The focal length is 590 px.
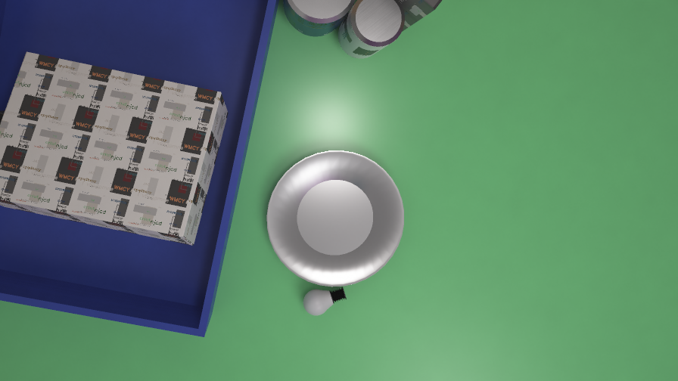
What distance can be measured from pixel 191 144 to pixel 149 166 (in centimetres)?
4.6

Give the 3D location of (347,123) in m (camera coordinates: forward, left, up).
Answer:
(0.713, -0.010, 0.081)

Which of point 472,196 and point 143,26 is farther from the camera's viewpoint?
point 472,196

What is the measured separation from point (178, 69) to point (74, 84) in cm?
12.3

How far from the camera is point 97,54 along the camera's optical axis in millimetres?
672

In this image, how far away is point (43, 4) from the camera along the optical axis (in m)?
0.66

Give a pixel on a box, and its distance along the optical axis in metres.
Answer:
(109, 147), 0.583 metres

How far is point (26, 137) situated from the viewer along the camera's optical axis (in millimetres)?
580

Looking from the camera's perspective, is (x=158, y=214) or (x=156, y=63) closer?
(x=158, y=214)

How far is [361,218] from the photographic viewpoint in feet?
2.38

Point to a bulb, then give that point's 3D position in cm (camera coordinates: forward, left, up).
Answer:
(321, 300), at (70.8, 2.0, -13.2)

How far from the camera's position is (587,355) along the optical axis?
2.574 feet

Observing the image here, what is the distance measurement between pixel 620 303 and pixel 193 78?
2.018ft

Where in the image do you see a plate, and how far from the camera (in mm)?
(335, 218), 723 mm

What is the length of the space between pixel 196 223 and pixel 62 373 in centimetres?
28.6

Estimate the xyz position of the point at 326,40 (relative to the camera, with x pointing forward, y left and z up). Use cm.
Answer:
(69.8, 1.5, 17.7)

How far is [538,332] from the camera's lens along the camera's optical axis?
30.44 inches

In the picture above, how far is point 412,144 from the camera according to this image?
72.4cm

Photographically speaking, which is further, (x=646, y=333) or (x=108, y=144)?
(x=646, y=333)

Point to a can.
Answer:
(371, 26)

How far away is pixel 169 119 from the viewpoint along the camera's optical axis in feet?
1.95
